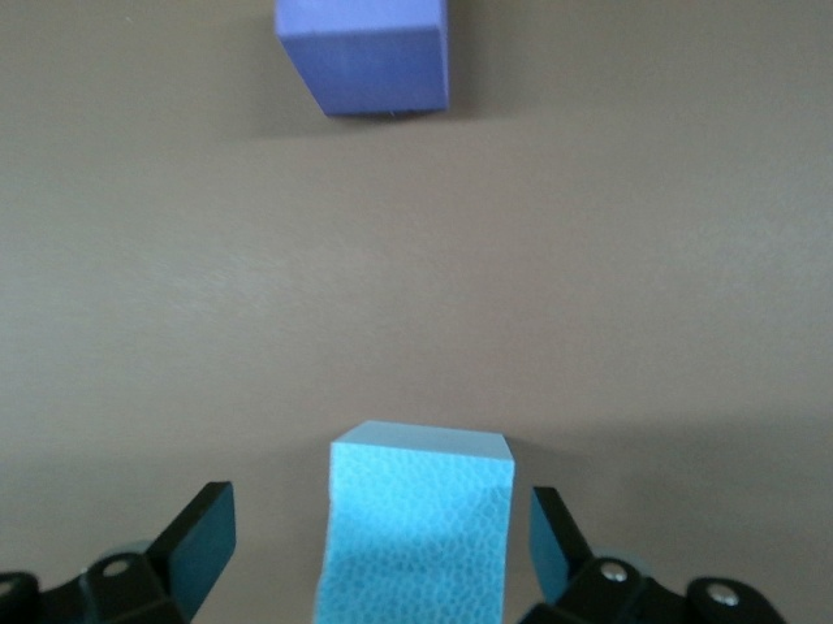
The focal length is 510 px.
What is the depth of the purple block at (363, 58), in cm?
19.2
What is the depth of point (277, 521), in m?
0.226
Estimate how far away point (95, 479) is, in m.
0.235
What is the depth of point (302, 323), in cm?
23.2
